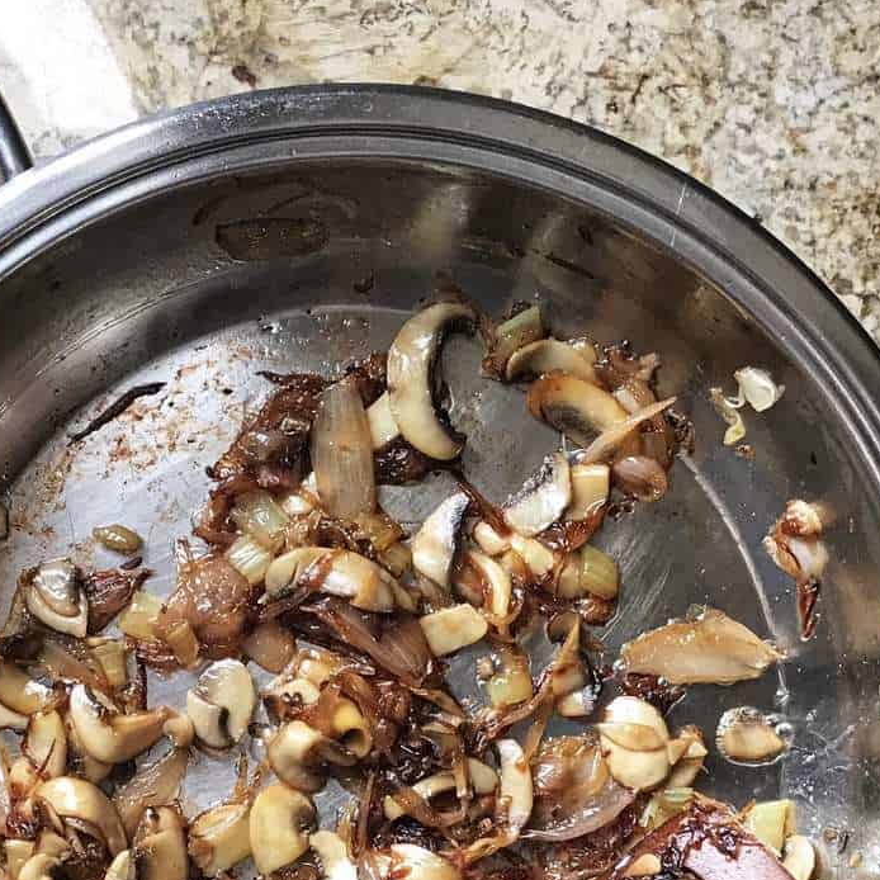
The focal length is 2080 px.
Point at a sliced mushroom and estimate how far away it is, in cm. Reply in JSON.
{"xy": [700, 651], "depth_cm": 51.1}
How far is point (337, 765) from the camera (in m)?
0.504
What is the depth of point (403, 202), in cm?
49.7
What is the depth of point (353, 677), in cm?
50.1
